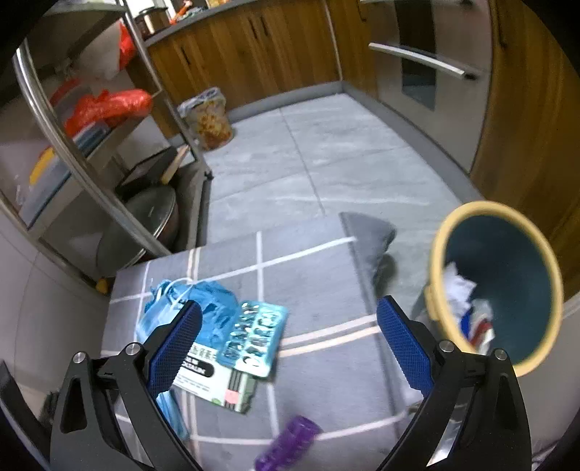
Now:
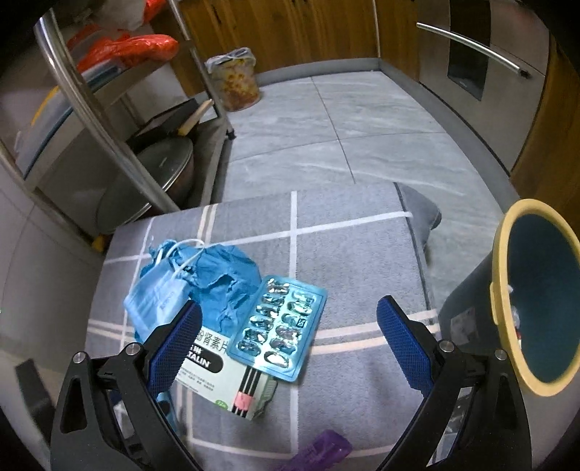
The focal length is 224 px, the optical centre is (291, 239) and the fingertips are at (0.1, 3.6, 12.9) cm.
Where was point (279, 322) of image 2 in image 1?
[252, 334]
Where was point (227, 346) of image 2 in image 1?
[216, 356]
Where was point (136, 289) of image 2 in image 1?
[143, 319]
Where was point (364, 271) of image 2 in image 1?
[316, 290]
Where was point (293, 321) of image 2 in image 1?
[262, 333]
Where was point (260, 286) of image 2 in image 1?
[237, 309]
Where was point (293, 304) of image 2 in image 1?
[261, 320]
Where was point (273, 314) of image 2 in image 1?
[248, 329]
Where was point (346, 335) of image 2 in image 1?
[305, 340]
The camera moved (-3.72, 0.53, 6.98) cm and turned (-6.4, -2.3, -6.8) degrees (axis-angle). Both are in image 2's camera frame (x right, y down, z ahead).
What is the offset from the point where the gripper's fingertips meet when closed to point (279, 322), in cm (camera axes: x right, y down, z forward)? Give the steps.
Match in image 1: (252, 334)
Lens distortion: too large to triangulate
Depth ≈ 19.1 cm
Right of the camera ≈ -1.0 cm
Down from the camera ≈ 7.4 cm
From the fingertips = (right, down, depth) - fingertips = (-1.0, 7.4, 19.1) - (0.1, 3.6, 12.9) = (-1.1, 3.8, 6.2) cm
Between the fingers? no
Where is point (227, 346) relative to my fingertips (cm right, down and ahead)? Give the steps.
Match in image 1: (216, 356)
Lens distortion: too large to triangulate
Depth ≈ 18.1 cm
Right of the camera ≈ -5.8 cm
Down from the camera ≈ 9.7 cm
From the fingertips = (right, down, depth) - fingertips = (-5.8, 9.7, 18.1) - (0.1, 3.6, 12.9) = (-5.9, 6.1, 5.2) cm
Between the fingers? no
